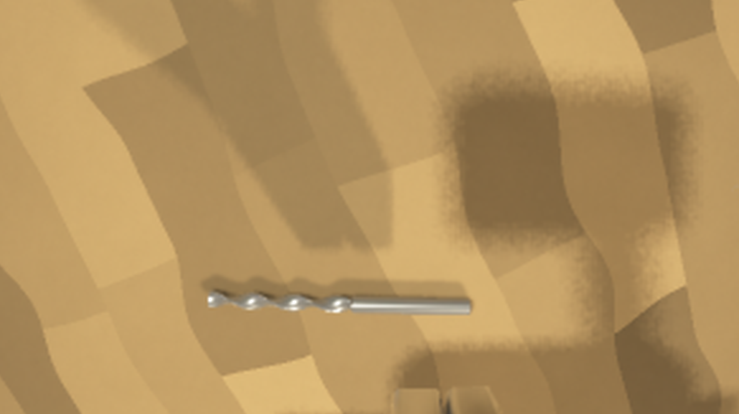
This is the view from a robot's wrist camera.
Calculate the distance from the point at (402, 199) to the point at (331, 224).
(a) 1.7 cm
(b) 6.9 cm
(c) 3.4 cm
(a) 1.7 cm
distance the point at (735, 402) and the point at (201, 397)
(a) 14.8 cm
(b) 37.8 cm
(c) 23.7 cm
(a) 14.8 cm
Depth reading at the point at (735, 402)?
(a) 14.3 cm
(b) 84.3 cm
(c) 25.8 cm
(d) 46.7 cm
(a) 14.3 cm
